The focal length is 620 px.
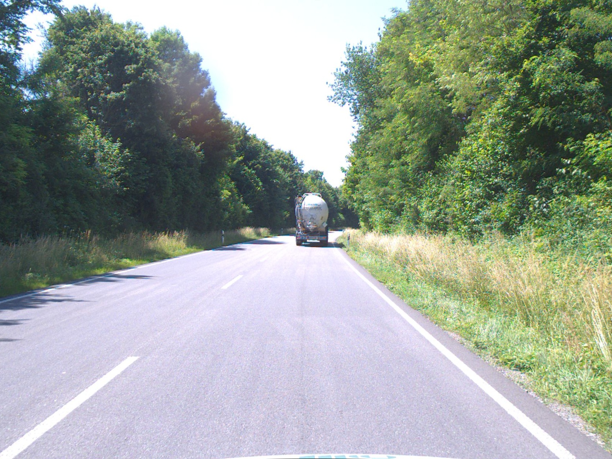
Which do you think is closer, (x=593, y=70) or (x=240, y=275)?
(x=593, y=70)

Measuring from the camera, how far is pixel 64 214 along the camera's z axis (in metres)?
29.9

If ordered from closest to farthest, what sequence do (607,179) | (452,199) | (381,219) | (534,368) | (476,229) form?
(534,368)
(607,179)
(476,229)
(452,199)
(381,219)

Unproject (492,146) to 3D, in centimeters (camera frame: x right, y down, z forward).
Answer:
(614, -261, 2021)

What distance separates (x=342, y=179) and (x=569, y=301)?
191 feet

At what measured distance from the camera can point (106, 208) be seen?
35233 mm

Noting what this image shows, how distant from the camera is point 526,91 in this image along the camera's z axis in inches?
696

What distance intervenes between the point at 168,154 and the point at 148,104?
5.21 m

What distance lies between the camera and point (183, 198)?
49700 mm

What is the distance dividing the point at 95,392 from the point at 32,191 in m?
24.1

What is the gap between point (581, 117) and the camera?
627 inches

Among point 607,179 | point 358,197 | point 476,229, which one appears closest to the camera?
point 607,179

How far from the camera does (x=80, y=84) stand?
4131 cm

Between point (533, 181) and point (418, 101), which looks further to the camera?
point (418, 101)

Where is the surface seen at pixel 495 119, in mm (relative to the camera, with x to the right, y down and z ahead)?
(5462, -3017, 17722)

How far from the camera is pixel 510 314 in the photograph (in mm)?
9910

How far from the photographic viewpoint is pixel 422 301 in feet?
41.3

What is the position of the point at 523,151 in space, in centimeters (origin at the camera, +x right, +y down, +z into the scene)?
(667, -227, 1880)

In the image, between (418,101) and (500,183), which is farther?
(418,101)

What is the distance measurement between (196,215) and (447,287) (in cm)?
4294

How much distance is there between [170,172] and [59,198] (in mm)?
16873

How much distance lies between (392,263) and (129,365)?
580 inches

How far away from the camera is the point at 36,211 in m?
26.1
